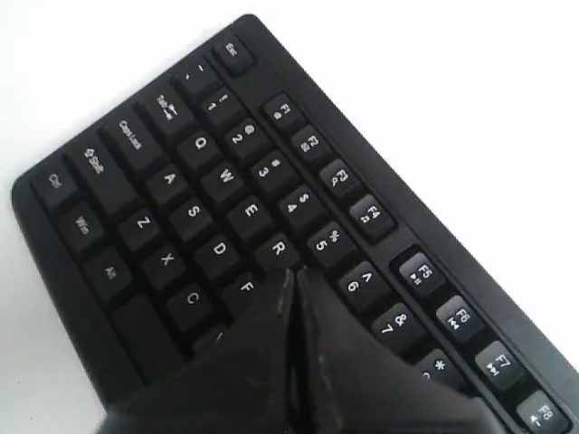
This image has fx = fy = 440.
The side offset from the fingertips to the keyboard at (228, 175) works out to 0.026 metres to the left.
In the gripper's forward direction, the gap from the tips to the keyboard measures 0.075 metres.
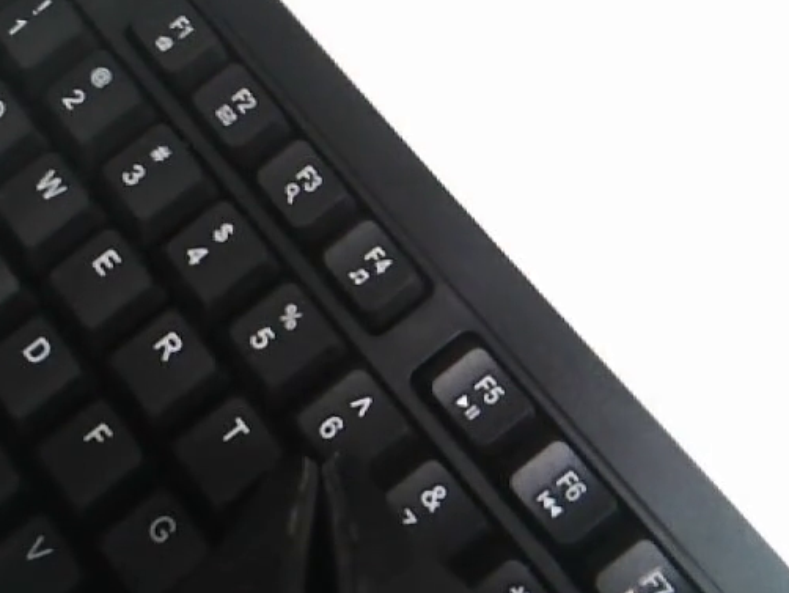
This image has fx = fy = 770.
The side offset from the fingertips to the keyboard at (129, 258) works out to 0.033 metres to the left.
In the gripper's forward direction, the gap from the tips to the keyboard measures 0.034 metres.
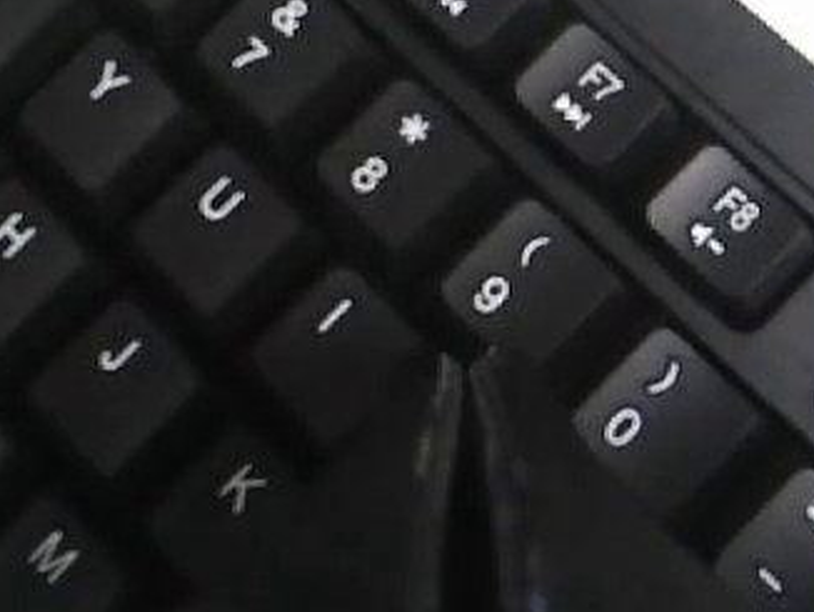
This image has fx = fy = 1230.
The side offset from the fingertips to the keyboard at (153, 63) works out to 0.034 metres to the left.
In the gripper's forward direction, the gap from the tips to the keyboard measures 0.034 metres.
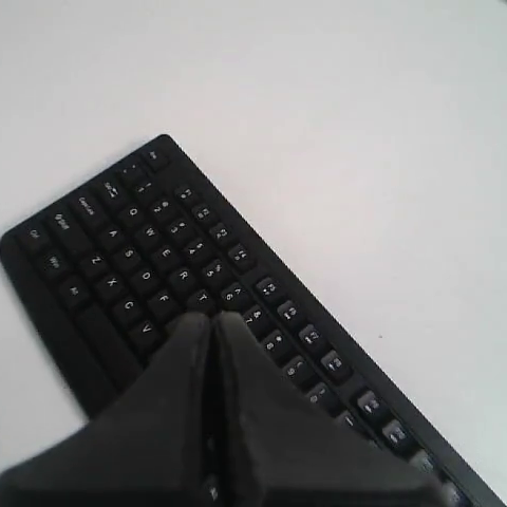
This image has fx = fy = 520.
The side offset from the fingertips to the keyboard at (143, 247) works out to 0.038 metres to the left.
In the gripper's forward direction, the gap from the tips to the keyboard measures 0.208 metres.
